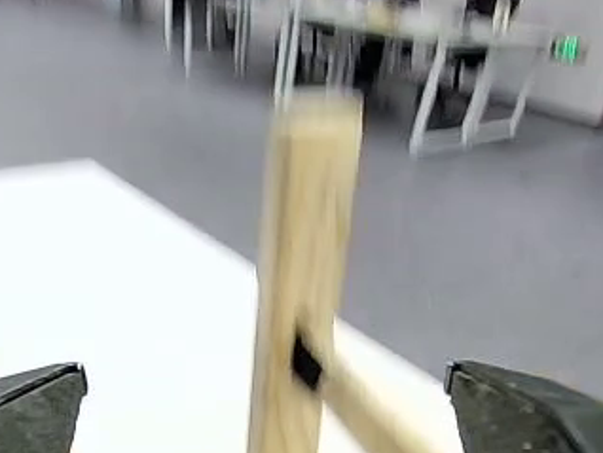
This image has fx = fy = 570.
depth from camera for the leg at (302,309)
A rough figure will do.
Answer: 10 in
How far off is the surface at (52,398) from whoever took this picture? A rough figure will do.
Answer: 3 in
What is the distance between the surface at (457,414) and the leg at (302,309), measured point to point? A rough figure will do.
Answer: 6 in
Could you estimate how far the surface at (42,404) is from the camera? A rough figure will do.
Answer: 3 in
